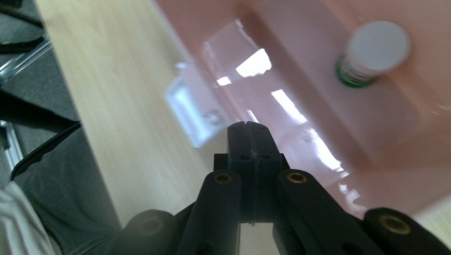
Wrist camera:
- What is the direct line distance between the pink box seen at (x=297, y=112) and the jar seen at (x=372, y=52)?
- 0.08 m
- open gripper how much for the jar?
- 0.04 m
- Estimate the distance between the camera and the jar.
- 0.18 m
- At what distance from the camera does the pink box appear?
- 0.24 m
